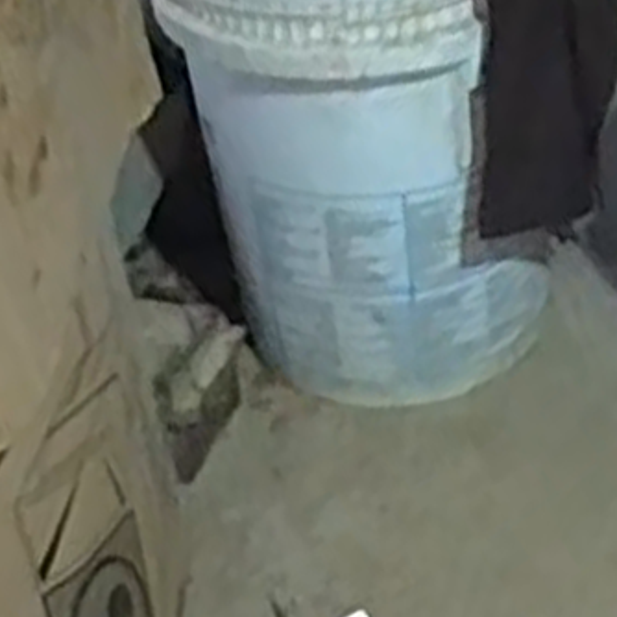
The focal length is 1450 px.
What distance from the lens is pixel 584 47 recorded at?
1.365 metres

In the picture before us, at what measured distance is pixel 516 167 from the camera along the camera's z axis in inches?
55.89

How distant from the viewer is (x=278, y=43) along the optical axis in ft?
4.321

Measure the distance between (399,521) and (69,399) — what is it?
1.826ft

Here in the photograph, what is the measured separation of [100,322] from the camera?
1069 mm

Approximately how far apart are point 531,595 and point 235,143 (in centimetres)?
53.0

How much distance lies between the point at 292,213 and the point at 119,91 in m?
0.411

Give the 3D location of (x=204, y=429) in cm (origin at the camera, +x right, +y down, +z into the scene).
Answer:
(-10.6, 12.4, 150.9)

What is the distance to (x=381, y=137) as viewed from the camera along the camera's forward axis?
1374 millimetres

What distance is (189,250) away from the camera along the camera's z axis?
177.8 centimetres

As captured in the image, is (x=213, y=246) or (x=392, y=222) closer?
(x=392, y=222)

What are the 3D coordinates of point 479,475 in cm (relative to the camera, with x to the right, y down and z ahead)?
(18.0, 17.6, 152.5)

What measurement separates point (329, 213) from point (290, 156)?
0.248 feet

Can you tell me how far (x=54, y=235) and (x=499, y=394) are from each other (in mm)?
810

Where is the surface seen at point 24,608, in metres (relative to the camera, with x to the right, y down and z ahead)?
(-0.185, 0.196, 0.975)

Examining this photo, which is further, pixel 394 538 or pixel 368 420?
pixel 368 420

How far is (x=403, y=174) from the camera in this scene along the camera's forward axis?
140.9 centimetres

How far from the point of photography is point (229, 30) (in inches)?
52.66

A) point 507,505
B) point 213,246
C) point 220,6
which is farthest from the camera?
point 213,246

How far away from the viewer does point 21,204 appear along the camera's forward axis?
879mm

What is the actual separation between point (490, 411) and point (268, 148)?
397 millimetres

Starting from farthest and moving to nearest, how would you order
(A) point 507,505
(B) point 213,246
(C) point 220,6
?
(B) point 213,246 → (A) point 507,505 → (C) point 220,6
